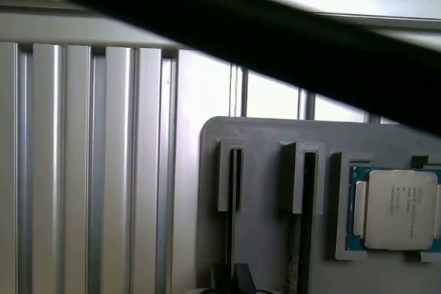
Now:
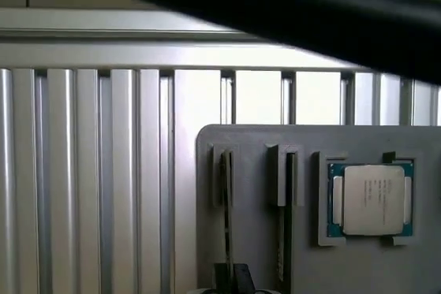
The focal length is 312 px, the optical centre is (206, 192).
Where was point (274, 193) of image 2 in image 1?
[289, 198]
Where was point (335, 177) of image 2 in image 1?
[358, 182]
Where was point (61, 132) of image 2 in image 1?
[48, 116]
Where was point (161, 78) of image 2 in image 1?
[163, 59]
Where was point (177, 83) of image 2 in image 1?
[181, 66]
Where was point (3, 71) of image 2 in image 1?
out of view
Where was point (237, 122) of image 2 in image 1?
[248, 115]
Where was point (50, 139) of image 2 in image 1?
[34, 124]
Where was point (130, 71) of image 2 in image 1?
[128, 49]
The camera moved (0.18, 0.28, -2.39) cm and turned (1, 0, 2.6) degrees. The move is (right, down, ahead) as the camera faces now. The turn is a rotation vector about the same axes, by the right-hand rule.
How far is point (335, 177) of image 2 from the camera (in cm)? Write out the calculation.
Same point in image 1: (358, 182)
Lens distortion: small
Corrected for the turn = (358, 182) rotated by (-1, 0, -2.6) degrees = (357, 181)
Shift in x = 357 - 335 = 22 px
Pixels from centre = 357 - 206 = 151 px
Depth = (focal length * move right - pixels from centre * move ahead) / shift = (312 * 0.18 - 151 * (-2.39)) / 22 = (56.16 - (-360.89)) / 22 = 417.05 / 22 = 19.0 cm
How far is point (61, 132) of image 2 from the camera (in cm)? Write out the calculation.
Same point in image 1: (48, 116)
Lens distortion: small
Corrected for the turn = (48, 116) rotated by (-1, 0, -2.6) degrees = (45, 129)
Shift in x = 45 - 61 = -16 px
Pixels from centre = 45 - 206 = -161 px
Depth = (focal length * move right - pixels from centre * move ahead) / shift = (312 * 0.18 - (-161) * (-2.39)) / (-16) = (56.16 - 384.79) / (-16) = -328.63 / (-16) = 20.5 cm
